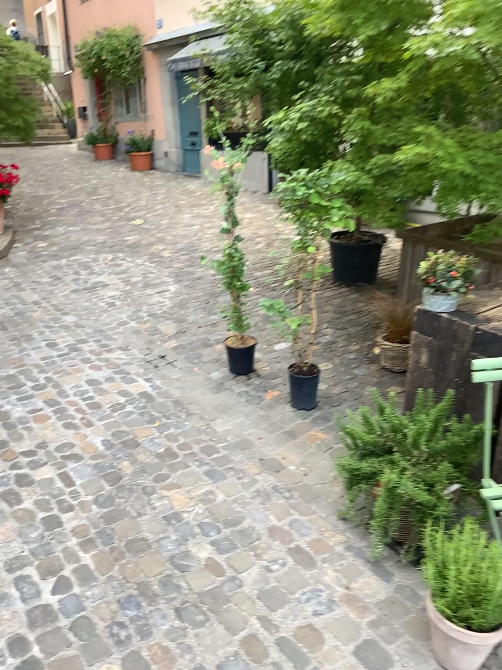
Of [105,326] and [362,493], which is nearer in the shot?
[362,493]

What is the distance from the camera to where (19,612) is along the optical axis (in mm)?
1877

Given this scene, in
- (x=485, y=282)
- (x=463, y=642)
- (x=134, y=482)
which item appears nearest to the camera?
(x=463, y=642)

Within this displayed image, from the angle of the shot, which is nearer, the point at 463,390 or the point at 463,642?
the point at 463,642

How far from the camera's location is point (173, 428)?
2.99 meters

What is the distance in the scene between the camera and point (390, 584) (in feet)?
6.61

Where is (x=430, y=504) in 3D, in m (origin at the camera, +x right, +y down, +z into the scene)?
(0.65, 0.61, 2.10)

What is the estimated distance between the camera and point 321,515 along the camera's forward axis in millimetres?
2362

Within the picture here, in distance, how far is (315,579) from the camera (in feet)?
6.65

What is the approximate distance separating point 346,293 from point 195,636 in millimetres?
3567

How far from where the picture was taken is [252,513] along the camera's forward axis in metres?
2.36

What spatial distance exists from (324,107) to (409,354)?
1.98m

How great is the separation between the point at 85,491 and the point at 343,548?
1.08 meters

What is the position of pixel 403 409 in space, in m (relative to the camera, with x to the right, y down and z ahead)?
(0.72, 0.35, 2.76)

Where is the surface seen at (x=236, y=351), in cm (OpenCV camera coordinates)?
(-9, 10, 346)

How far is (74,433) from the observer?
2896 mm

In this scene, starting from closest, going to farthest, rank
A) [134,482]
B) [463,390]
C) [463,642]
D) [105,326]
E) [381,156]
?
[463,642], [463,390], [134,482], [381,156], [105,326]

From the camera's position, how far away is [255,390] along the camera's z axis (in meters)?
3.43

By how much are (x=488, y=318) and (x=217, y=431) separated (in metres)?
1.41

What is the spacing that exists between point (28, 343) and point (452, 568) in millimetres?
3215

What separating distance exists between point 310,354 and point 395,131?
4.91 feet

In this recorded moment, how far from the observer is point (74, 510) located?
7.68 feet

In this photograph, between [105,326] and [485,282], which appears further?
[105,326]
